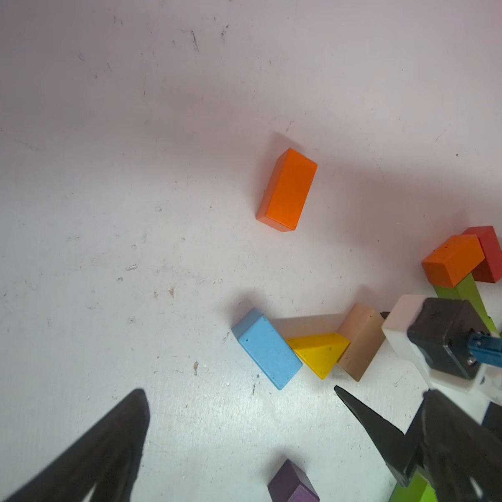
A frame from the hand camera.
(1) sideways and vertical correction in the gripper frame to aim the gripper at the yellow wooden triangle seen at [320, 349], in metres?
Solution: right 0.03 m / down 0.10 m
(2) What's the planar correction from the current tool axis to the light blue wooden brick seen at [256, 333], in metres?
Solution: left 0.02 m / down 0.07 m
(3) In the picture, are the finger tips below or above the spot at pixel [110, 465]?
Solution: above
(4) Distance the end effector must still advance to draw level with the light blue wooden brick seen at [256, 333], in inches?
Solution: 4 in
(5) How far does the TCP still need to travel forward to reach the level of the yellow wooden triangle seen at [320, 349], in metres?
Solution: 0.12 m
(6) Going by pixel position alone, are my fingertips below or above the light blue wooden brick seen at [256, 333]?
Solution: below
